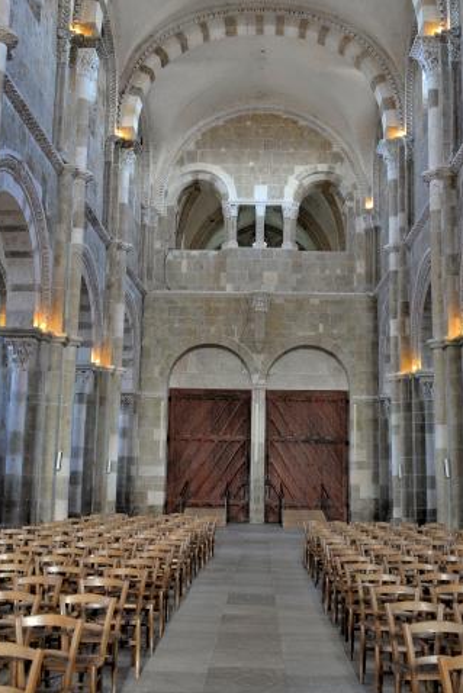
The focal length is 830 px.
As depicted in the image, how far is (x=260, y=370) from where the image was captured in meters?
27.3

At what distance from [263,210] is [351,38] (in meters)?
6.93

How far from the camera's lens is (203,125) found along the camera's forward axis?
2923 cm

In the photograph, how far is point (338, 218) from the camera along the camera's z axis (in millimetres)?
32070

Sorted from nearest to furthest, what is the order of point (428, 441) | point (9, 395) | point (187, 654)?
point (187, 654), point (9, 395), point (428, 441)

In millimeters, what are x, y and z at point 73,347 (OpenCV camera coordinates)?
(-3342, 11, 17670)

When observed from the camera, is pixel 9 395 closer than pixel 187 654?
No

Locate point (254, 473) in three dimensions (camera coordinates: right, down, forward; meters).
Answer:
(0.75, 4.06, 26.85)

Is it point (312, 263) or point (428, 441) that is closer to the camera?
point (428, 441)

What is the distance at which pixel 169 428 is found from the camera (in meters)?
27.7

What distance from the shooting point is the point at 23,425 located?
16.4 m

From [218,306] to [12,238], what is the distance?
480 inches

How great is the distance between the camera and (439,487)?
17.2 metres

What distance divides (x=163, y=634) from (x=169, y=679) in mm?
1937

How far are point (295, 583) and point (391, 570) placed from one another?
403cm

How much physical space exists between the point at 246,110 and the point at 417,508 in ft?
50.8

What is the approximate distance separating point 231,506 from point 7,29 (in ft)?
59.0

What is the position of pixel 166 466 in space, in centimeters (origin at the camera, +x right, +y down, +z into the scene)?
(-212, 388, 2727)

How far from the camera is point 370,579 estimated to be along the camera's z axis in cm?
792

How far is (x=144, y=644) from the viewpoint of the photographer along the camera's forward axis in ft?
28.2

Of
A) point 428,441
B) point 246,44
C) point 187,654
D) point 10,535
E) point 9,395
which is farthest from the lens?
point 246,44

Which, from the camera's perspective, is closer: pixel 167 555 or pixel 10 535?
pixel 167 555

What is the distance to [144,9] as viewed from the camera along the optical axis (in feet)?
74.1
